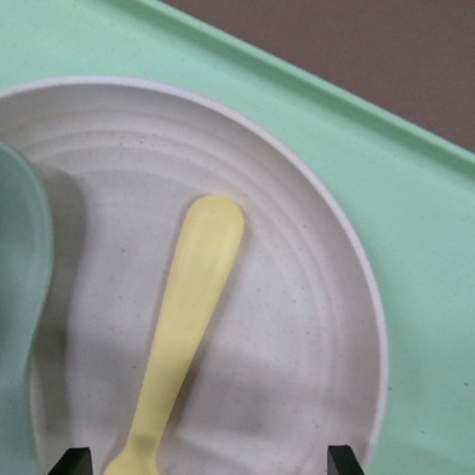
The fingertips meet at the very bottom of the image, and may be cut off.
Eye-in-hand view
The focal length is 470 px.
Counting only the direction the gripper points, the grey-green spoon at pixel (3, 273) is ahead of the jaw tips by 1.8 centimetres.
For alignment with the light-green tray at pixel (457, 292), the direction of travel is right.
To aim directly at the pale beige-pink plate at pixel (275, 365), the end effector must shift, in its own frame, up.
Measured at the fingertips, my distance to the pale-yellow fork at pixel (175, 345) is 4.5 centimetres.
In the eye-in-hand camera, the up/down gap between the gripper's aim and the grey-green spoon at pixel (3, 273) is 6.5 centimetres up.
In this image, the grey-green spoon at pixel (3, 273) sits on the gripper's left.
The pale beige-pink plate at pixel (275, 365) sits 4.6 centimetres from the gripper's fingertips.
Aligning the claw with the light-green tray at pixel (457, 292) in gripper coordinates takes 9.6 centimetres right and 5.7 centimetres up.
